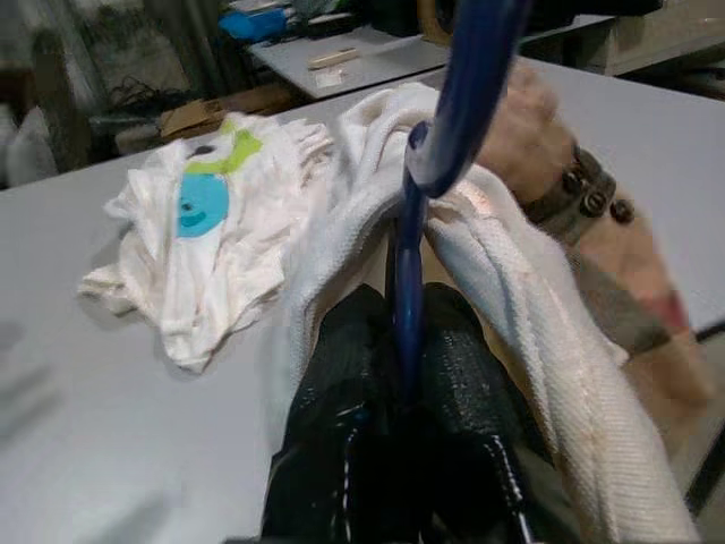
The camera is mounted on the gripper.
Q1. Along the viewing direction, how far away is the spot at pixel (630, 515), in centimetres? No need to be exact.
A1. 6

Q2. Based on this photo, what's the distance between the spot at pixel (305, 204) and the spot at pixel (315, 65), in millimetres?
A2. 686

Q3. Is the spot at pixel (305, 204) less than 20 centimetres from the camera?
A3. No.

